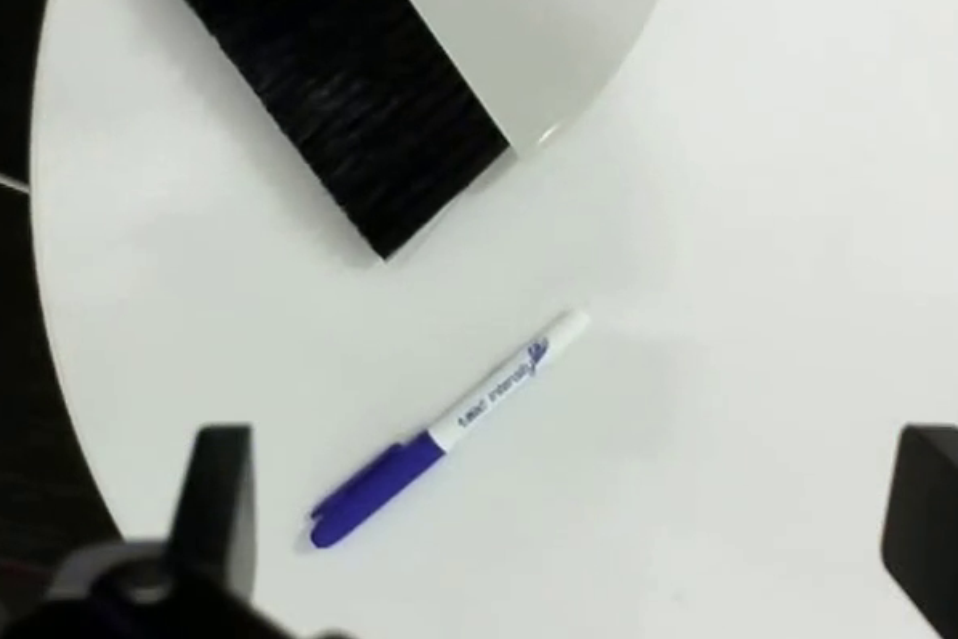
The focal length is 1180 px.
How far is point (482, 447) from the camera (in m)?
0.46
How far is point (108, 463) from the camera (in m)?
0.45
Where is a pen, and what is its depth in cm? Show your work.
Location: (411, 456)
Edges: (310, 537), (586, 316)
Size in pixels = sqrt((586 - 310)^2 + (537 - 316)^2) = 354 px
Real size ≈ 13.5 cm
Depth = focal length * real size / size in pixels = 1180 * 13.5 / 354 = 45.0 cm
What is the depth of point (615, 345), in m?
0.46
